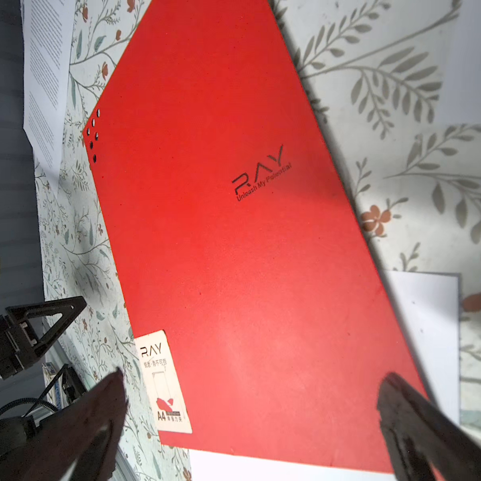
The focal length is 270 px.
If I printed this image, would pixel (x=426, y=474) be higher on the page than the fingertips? no
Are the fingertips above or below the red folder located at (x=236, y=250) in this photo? below
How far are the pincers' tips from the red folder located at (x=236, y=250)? approximately 9.6 cm
